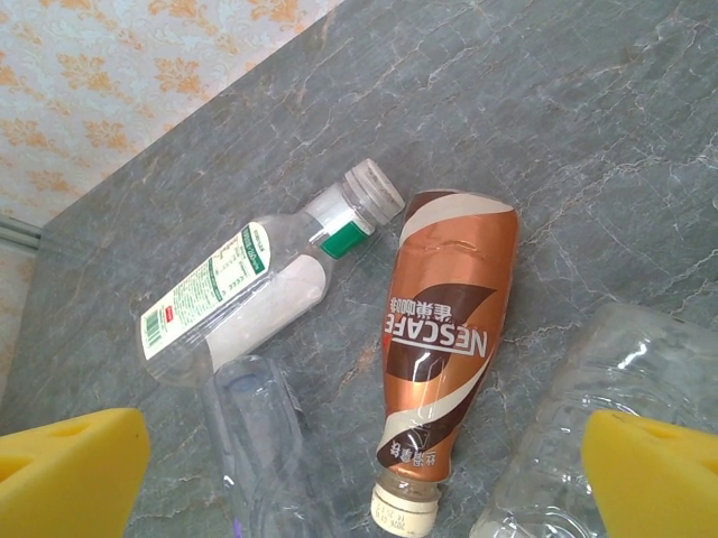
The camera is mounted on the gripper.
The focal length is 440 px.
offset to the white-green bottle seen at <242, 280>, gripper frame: left 0.074 m / down 0.054 m / forward 0.169 m
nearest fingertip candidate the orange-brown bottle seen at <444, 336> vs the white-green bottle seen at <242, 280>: the orange-brown bottle
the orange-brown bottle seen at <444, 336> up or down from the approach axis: down
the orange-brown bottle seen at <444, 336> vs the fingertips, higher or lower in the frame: higher
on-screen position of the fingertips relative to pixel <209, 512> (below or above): above
